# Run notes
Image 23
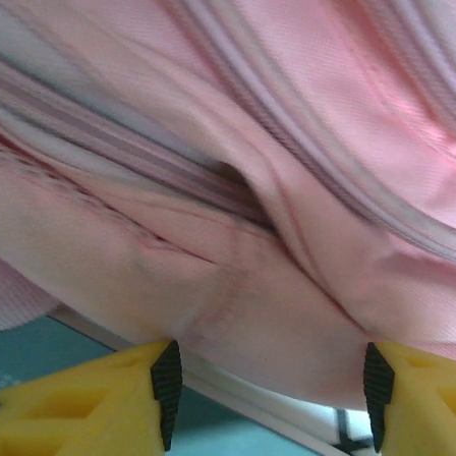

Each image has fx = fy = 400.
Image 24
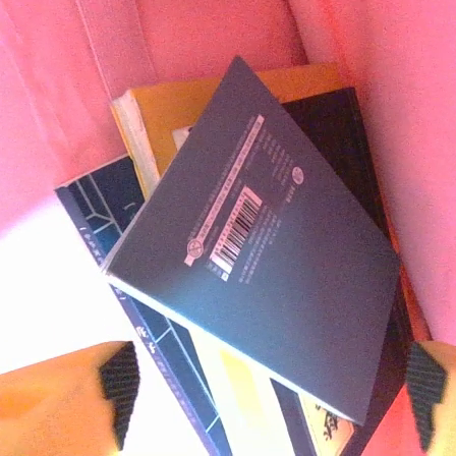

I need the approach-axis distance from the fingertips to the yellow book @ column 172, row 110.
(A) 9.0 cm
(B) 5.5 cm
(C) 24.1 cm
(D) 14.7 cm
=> A
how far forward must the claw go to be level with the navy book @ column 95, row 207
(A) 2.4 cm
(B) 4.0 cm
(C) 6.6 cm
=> C
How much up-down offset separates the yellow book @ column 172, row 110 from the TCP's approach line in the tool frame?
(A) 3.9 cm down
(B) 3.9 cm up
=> B
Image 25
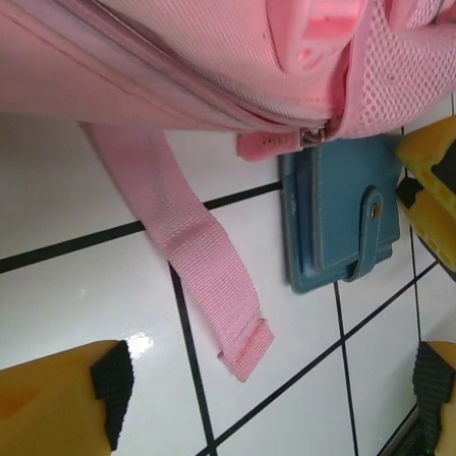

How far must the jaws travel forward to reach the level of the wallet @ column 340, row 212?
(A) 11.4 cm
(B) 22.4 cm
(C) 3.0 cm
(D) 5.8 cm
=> A
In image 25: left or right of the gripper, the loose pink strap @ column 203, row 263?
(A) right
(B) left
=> B
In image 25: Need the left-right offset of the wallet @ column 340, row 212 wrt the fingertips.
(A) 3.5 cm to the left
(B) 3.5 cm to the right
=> B
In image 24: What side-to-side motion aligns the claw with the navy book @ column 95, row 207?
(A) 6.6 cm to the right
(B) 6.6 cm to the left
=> B
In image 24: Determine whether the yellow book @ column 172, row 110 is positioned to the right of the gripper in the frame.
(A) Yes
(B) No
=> B
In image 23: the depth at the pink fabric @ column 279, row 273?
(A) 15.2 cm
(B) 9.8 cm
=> B
